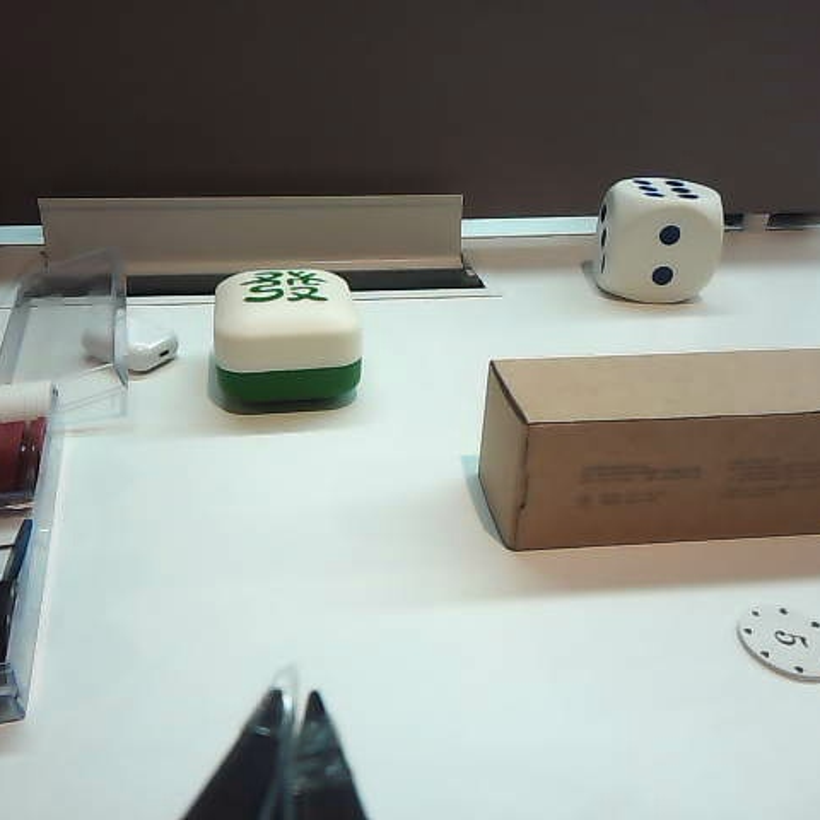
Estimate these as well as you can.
- fingertips to the long brown cardboard box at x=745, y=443 along approach axis (m): 0.228
- the long brown cardboard box left-right relation to gripper: right
